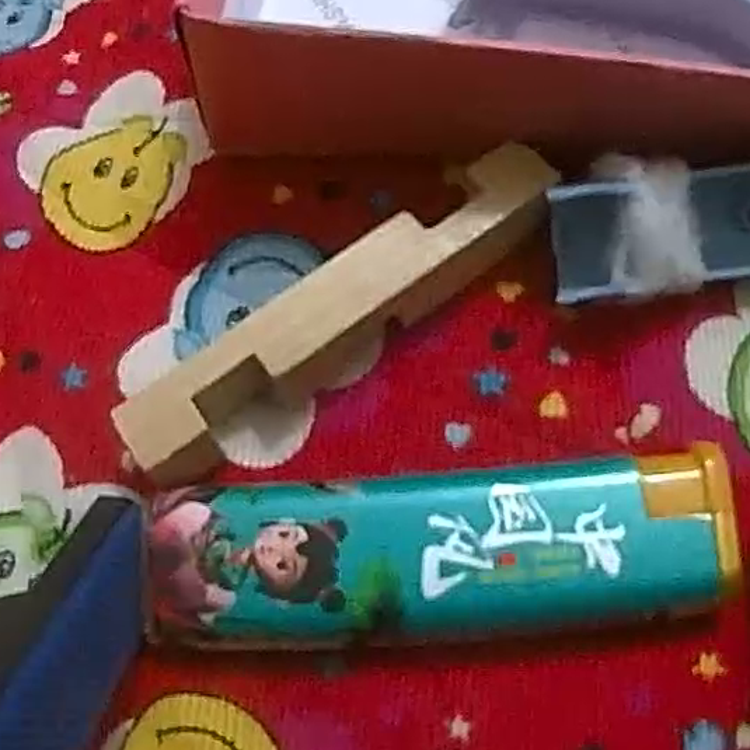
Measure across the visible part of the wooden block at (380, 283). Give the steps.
Actual size ≈ 7.6 cm
Endpoints: (131, 461), (547, 164)
Apparent size = √((547 − 131)² + (461 − 164)²) = 511 px
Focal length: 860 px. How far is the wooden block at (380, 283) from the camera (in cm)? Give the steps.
Depth = focal length × actual size ÷ apparent size = 860 × 7.6 ÷ 511 = 12.8 cm
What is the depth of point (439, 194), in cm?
14.4
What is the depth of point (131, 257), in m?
0.14
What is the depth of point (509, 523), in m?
0.11
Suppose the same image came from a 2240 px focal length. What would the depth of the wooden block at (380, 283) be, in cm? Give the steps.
Depth = focal length × actual size ÷ apparent size = 2240 × 7.6 ÷ 511 = 33.3 cm
